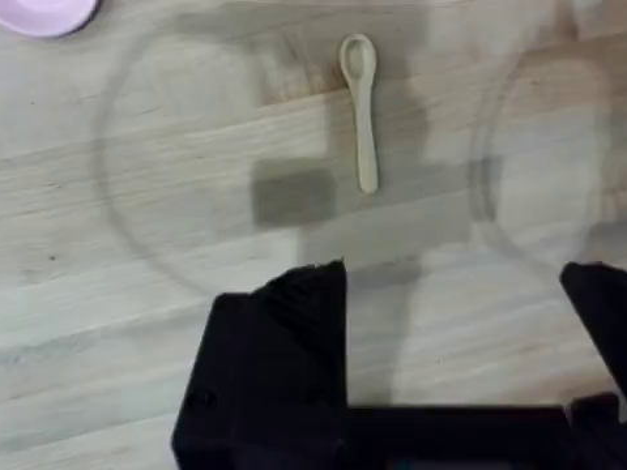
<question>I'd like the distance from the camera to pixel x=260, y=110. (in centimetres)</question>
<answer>approximately 34.2 cm</answer>
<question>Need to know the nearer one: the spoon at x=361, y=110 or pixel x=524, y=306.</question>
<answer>the spoon at x=361, y=110</answer>
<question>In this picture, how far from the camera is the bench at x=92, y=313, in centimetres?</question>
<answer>approximately 37.9 cm</answer>
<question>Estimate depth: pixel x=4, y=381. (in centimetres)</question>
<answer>approximately 39.1 cm</answer>
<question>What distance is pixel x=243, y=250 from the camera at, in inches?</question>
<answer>approximately 14.6 in</answer>
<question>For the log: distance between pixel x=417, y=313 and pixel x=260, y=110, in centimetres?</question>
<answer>approximately 20.6 cm</answer>
